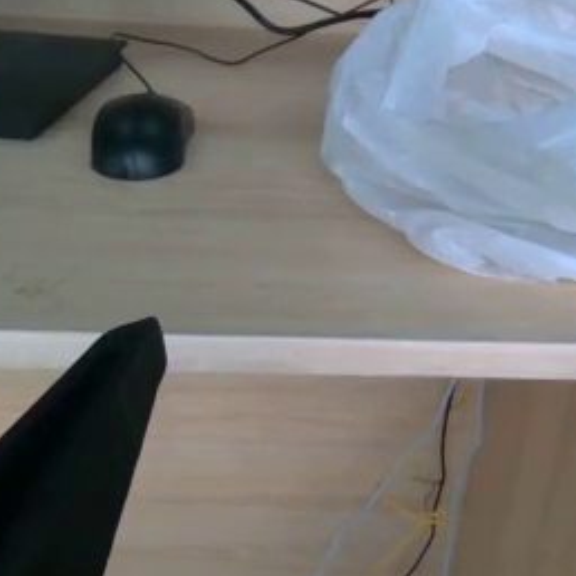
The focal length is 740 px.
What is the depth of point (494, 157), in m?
0.32
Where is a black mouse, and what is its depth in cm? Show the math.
Pixel: (144, 123)
Edges: (92, 136), (190, 136)
Apparent size = 190 - 92 = 98 px
Physical size ~ 5.3 cm
Depth = focal length * physical size / apparent size = 740 * 5.3 / 98 = 40.0 cm
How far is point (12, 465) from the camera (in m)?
0.09
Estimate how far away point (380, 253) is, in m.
0.36
